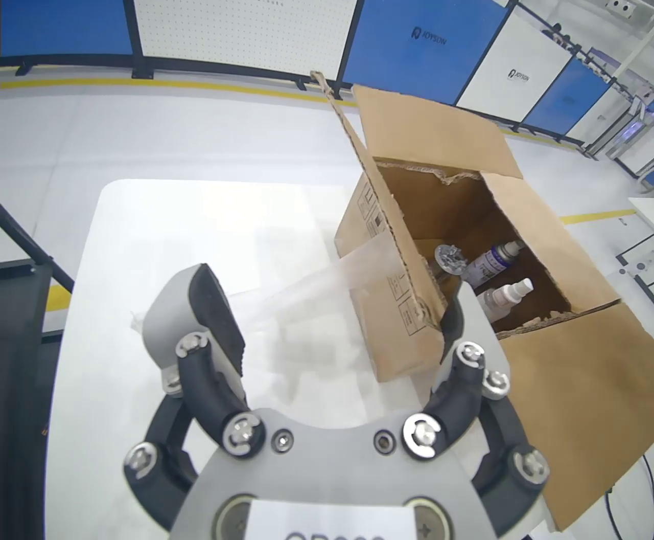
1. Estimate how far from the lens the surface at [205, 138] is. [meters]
1.410 meters
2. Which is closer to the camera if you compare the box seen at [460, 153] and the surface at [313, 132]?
The box seen at [460, 153]
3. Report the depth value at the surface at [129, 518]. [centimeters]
18.7 centimeters
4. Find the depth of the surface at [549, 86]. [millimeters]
2592 millimeters
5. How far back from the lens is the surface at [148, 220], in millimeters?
351 millimeters
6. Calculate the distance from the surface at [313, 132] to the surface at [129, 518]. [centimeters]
199.1 centimeters
